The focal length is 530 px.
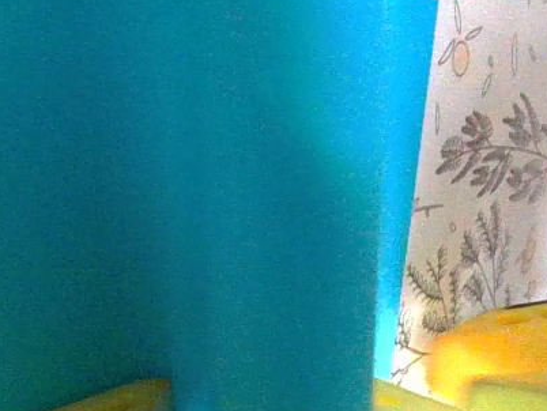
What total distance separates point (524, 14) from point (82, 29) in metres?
0.150

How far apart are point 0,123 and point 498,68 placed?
147mm

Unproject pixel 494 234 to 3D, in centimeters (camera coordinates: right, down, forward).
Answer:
(7.5, 1.0, 18.5)

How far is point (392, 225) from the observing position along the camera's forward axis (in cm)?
13.8

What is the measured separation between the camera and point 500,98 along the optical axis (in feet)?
0.554

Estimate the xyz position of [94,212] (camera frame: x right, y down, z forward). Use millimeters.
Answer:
(-25, 1, 74)

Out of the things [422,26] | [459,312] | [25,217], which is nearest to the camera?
[25,217]

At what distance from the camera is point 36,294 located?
7.2 centimetres

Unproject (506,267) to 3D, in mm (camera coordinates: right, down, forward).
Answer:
(85, 23, 199)

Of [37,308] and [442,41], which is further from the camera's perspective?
[442,41]

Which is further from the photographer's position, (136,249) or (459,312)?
(459,312)

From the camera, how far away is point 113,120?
7.3cm

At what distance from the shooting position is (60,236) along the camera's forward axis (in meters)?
0.072

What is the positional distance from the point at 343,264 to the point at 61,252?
4.1 centimetres

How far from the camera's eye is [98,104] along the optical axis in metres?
0.071

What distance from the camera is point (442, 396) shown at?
157 mm

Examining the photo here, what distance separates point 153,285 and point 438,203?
0.323 ft

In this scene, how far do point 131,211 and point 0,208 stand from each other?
18 millimetres

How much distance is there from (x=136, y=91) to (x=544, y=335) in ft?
0.435

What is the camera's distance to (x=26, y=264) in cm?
7.0

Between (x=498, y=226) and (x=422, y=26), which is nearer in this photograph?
(x=422, y=26)

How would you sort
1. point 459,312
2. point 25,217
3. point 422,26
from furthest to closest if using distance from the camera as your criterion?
point 459,312
point 422,26
point 25,217

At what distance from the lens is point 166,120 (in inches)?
2.97
